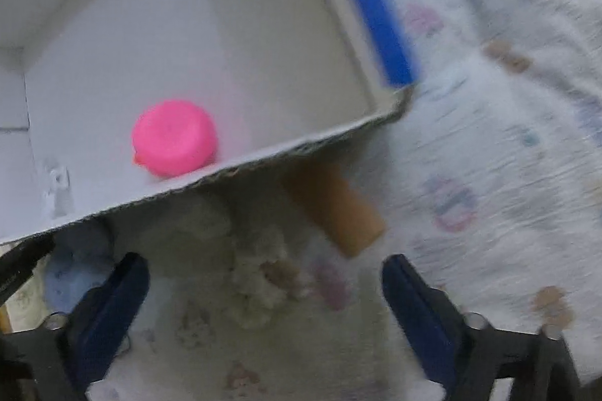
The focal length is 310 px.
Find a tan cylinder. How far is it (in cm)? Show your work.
Location: (336, 209)
Endpoints: (300, 163), (368, 247)
Span in pixels = √((368 − 300)² + (247 − 163)²) = 108 px
Real span ≈ 5.5 cm
Distance = focal length × real span / span in pixels = 310 × 5.5 / 108 = 15.8 cm
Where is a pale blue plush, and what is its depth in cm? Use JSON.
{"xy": [75, 272], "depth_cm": 18.4}
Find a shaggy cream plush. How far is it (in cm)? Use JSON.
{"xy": [264, 287], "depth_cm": 13.3}
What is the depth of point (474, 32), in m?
0.131
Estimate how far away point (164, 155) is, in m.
0.161
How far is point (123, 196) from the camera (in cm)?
21.5
